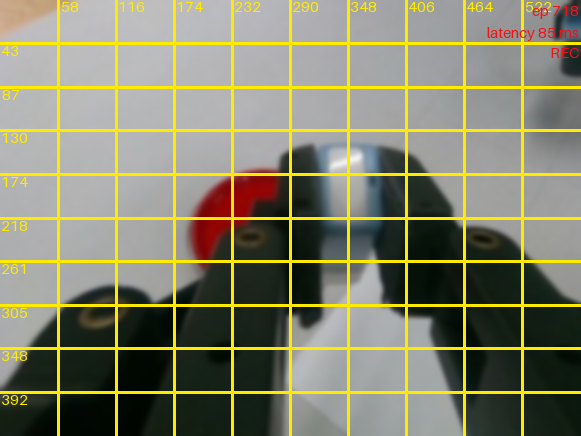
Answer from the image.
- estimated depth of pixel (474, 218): 9.0 in
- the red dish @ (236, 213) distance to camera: 8.5 in
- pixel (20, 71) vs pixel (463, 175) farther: pixel (20, 71)
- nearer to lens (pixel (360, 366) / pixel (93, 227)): pixel (360, 366)
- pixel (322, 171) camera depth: 4.2 in
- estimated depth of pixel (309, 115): 10.7 in
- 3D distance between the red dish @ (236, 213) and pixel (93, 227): 3.2 in
